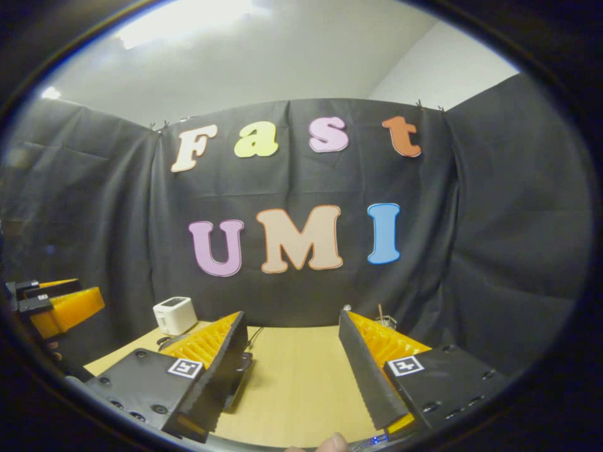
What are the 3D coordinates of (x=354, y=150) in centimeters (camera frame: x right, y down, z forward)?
(24.0, -38.5, 82.5)

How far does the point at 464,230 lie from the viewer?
761 mm

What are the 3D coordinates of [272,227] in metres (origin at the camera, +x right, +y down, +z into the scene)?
(-0.114, 0.007, 0.799)

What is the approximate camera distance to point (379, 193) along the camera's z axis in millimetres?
817

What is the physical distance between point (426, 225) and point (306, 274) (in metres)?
0.600

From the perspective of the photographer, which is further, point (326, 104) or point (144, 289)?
point (326, 104)

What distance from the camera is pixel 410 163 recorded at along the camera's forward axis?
829mm

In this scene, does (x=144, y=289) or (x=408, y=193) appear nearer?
(x=144, y=289)

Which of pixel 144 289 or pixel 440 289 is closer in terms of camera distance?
pixel 144 289

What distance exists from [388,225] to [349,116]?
619 millimetres

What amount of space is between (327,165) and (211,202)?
51.8 centimetres

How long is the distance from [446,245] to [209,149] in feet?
3.990

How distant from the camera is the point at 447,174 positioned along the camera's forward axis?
81.5cm

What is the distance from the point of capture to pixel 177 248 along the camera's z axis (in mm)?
713

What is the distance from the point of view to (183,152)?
733 millimetres

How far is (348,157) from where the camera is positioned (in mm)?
823

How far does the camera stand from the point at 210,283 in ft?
2.457

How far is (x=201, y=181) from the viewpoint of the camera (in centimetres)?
75.2

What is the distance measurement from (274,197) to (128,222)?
0.664 meters

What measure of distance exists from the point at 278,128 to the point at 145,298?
1.045m

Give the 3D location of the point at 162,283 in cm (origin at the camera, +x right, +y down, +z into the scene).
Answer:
(-60.2, 28.0, 68.8)
